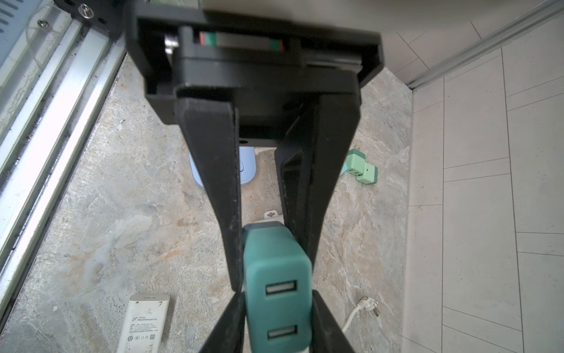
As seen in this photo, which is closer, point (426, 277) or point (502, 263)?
point (502, 263)

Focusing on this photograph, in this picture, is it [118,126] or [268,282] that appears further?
[118,126]

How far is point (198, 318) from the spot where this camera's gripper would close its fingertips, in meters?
0.267

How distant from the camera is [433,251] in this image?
1.651 feet

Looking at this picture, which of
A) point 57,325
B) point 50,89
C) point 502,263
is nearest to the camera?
point 57,325

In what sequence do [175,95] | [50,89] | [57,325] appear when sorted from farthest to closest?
[50,89] → [57,325] → [175,95]

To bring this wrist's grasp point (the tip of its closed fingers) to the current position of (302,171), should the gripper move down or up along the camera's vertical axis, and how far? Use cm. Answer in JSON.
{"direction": "up", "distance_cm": 5.7}

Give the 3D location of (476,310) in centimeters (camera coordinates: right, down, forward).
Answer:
(42.7, 23.8, 41.2)

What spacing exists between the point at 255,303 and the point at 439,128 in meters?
0.736

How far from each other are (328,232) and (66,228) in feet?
1.405

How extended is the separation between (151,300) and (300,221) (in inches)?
10.42

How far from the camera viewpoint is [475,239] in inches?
17.45

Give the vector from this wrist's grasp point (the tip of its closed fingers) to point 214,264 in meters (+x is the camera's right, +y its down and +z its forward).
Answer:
(-0.095, 0.064, 0.222)

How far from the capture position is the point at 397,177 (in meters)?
0.597

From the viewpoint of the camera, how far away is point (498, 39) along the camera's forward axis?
0.513 m

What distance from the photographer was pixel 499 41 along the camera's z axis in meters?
0.513

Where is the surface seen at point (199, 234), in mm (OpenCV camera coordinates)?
(-117, 70, 311)

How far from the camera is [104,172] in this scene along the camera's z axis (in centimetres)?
26.4

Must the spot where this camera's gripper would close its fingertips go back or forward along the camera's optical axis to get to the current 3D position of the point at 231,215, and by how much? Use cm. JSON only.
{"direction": "back", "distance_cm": 1.8}

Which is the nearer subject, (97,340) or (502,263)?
(97,340)

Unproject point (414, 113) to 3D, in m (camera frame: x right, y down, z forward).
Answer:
(0.474, -0.231, 0.661)

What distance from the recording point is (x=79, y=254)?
9.56 inches

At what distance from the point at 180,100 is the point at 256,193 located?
301mm

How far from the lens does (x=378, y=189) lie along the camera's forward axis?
545mm

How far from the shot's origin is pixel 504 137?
45.5cm

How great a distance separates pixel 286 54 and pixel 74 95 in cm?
32.8

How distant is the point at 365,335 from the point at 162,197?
508 mm
